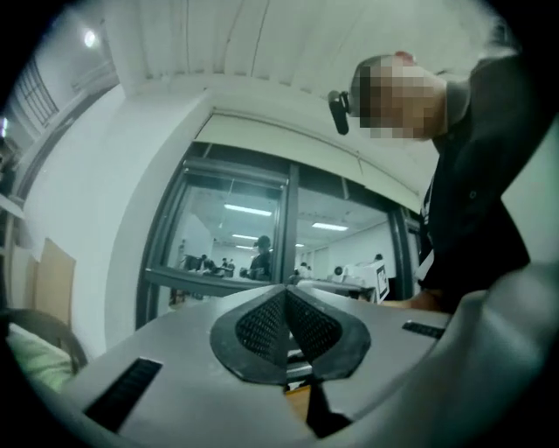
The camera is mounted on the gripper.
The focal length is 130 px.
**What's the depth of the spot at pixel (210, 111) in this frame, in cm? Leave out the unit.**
98.7

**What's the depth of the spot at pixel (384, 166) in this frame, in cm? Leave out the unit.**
152.3

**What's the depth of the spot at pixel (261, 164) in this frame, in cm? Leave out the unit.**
106.8

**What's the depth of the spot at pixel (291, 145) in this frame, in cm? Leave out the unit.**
113.9

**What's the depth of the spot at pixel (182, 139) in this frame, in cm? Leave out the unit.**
73.7

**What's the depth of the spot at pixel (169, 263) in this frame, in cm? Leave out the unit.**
73.8

